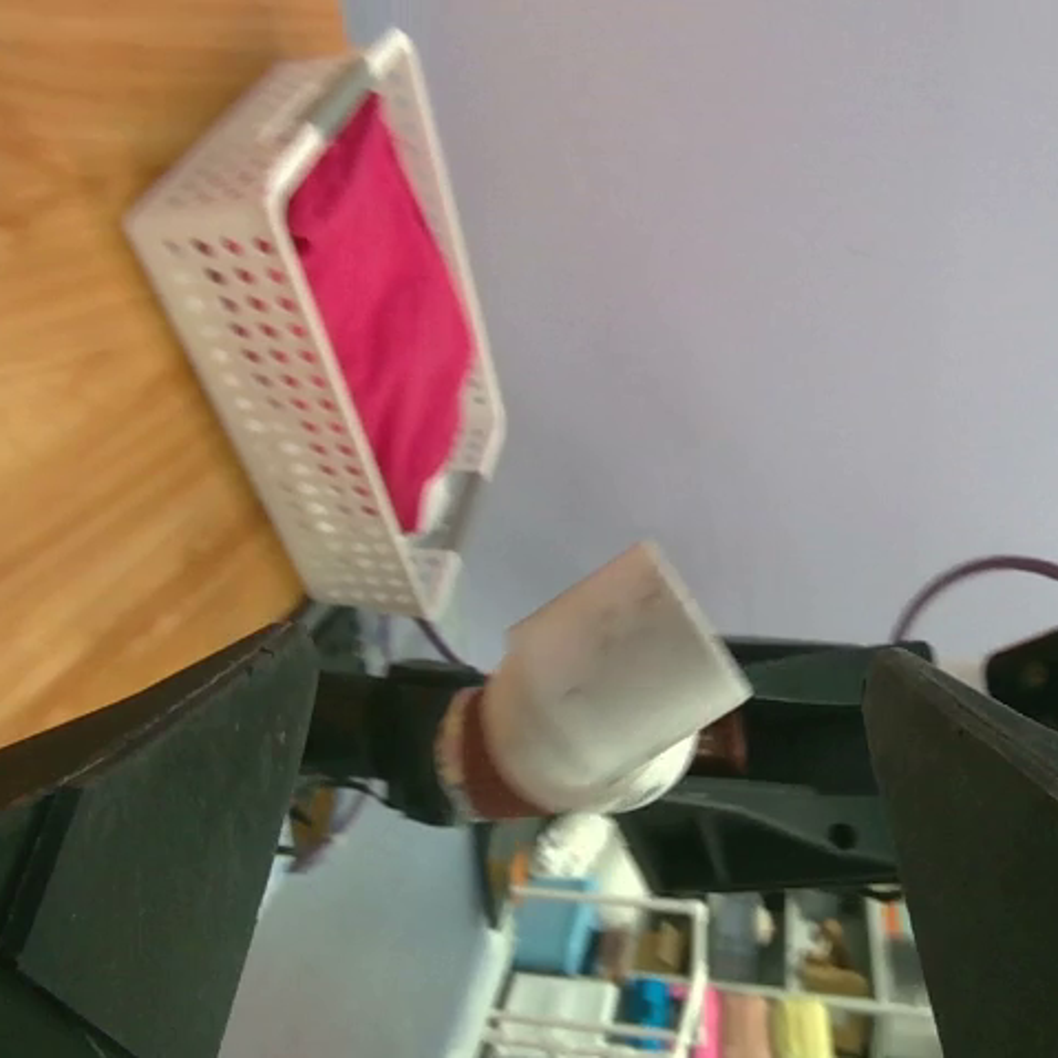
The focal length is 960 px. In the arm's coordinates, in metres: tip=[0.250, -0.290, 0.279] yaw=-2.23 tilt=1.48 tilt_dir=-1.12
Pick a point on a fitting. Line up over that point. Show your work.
Fitting: at (621, 672)
Where the gripper would land: left of the picture
Error right in the picture ≈ 0.006 m
Error up in the picture ≈ -0.003 m
Picture right, in the arm's axes = (cos(yaw), sin(yaw)) = (cos(-2.23), sin(-2.23)) = (-0.612, -0.790)
Picture up, in the arm's axes = (-sin(yaw), cos(yaw)) = (0.790, -0.612)
Move = error right × picture right + error up × picture up = 0.006 × (-0.612, -0.790) + (-0.003) × (0.790, -0.612) = (-0.006, -0.003) m
Target = tip + move = (0.250, -0.290) + (-0.006, -0.003) = (0.244, -0.293) m
Distance to move = √((-0.006)² + (-0.003)²) = 0.007 m
Lined up before the move (within 0.02 m)? 0.007 < 0.02, so yes
